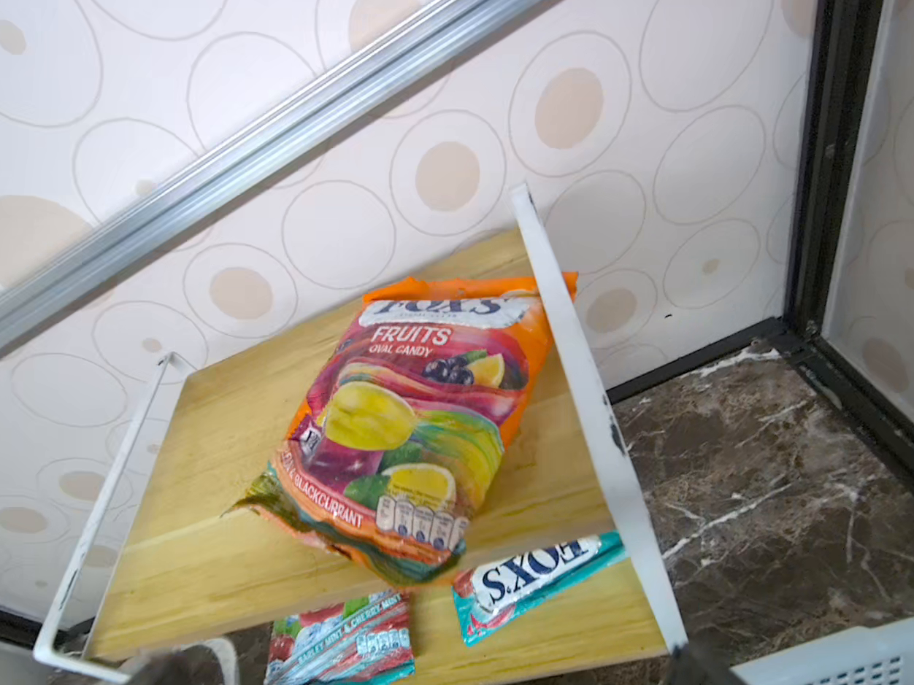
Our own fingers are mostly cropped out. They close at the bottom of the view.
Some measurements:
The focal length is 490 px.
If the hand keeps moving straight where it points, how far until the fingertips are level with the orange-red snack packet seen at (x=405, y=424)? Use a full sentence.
The forward distance from the fingertips along the tool axis to the orange-red snack packet seen at (x=405, y=424) is 11.5 cm.
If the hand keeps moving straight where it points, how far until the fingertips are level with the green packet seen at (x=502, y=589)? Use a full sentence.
The forward distance from the fingertips along the tool axis to the green packet seen at (x=502, y=589) is 18.5 cm.
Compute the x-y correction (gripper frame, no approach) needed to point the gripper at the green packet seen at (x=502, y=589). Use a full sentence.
The alignment correction needed for the green packet seen at (x=502, y=589) in the gripper's own frame is 5.2 cm to the right and 17.9 cm down.
